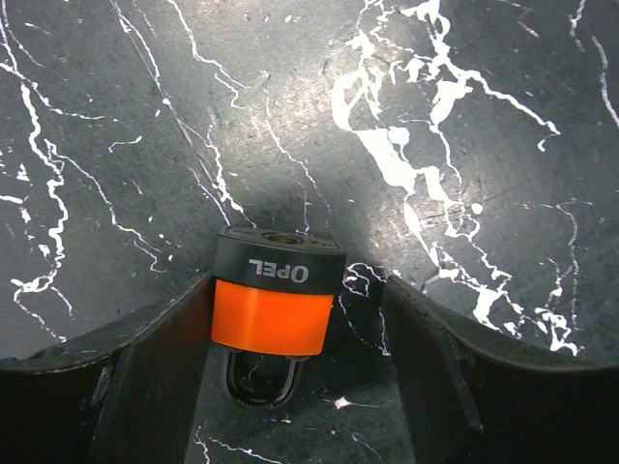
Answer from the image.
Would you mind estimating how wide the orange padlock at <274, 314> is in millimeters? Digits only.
40
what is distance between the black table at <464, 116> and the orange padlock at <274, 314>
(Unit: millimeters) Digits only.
104
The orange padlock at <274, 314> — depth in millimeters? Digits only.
127
